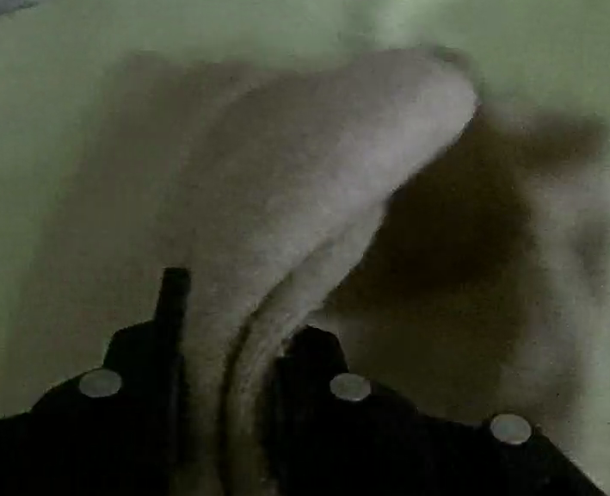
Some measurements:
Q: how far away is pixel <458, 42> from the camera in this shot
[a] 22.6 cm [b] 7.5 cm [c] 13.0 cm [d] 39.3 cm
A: [a]
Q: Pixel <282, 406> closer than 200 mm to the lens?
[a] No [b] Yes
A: [b]
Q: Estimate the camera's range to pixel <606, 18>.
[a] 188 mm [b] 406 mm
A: [a]
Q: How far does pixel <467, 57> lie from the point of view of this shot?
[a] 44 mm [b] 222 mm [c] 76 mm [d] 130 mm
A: [b]
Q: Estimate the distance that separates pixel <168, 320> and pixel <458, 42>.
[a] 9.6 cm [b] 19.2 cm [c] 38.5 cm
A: [b]
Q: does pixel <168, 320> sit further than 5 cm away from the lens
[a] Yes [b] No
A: [a]
